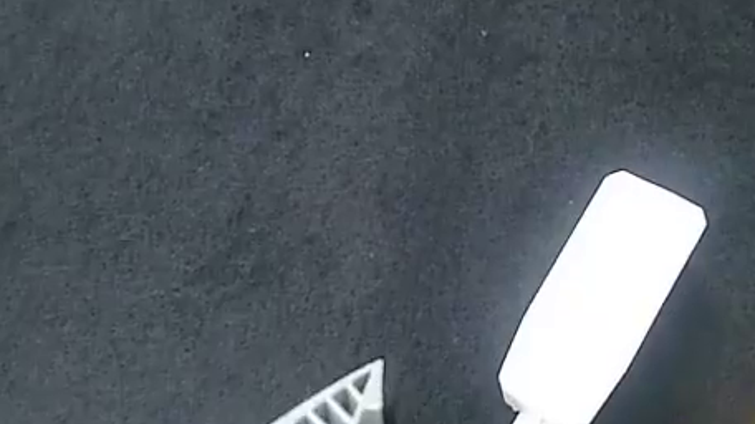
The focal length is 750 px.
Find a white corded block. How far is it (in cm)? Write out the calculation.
Location: (610, 280)
Opposite edges: (539, 289), (639, 347)
Apparent size = sqrt((639 - 539)**2 + (347 - 289)**2) = 116 px
True size ~ 2.1 cm
Depth = focal length * true size / apparent size = 750 * 2.1 / 116 = 13.6 cm
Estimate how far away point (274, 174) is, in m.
0.184
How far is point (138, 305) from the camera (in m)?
0.181
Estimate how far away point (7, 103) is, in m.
0.200
